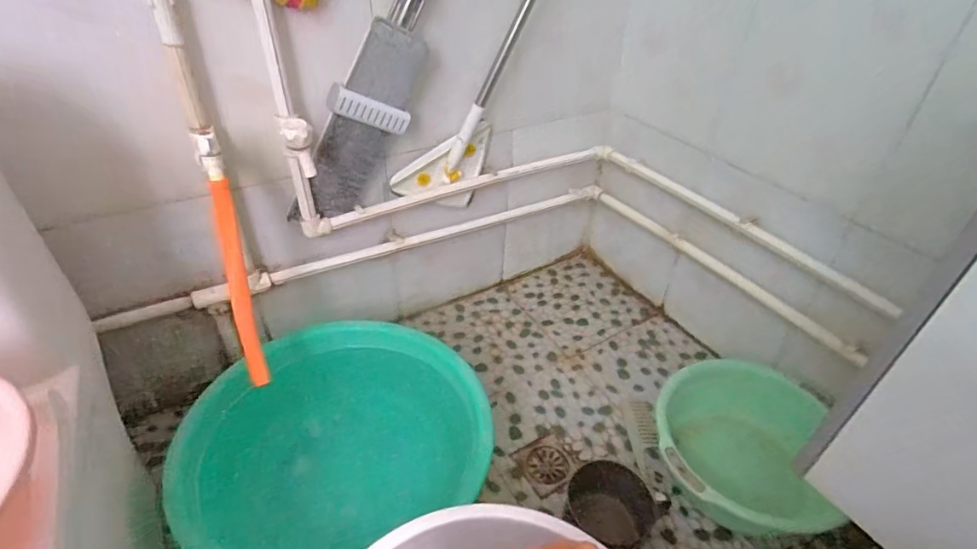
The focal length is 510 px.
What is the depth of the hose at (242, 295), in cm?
74.0
